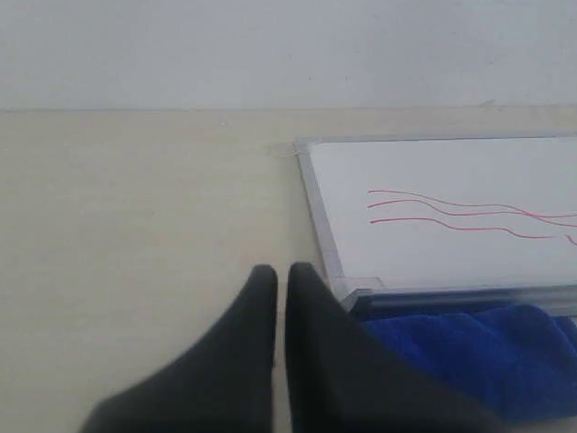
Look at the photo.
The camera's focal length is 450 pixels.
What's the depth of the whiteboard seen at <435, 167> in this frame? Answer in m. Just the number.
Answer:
0.525
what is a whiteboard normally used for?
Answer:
It's for writing or drawing with dry-erase markers that can be wiped off.
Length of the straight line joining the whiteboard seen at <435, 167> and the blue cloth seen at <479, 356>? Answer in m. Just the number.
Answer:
0.275
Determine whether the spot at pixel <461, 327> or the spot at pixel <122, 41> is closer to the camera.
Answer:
spot at pixel <461, 327>
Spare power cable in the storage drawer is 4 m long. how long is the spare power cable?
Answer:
4 m
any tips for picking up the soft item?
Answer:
Pinch a raised fold, lift gently.
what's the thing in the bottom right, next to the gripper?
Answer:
It's a crumpled piece of dark blue fabric.
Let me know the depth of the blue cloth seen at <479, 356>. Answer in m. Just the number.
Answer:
0.295
